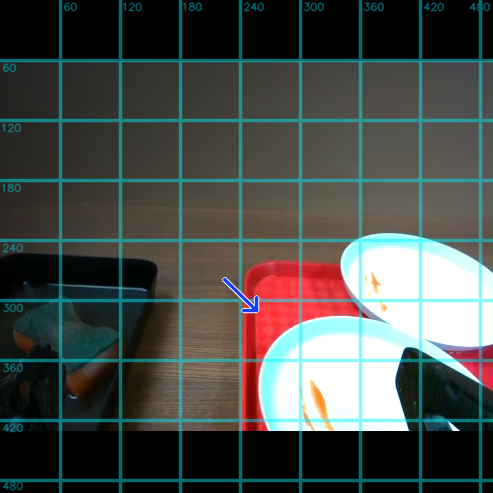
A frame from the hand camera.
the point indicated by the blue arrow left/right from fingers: 28 millimeters to the right
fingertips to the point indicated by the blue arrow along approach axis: 232 millimeters
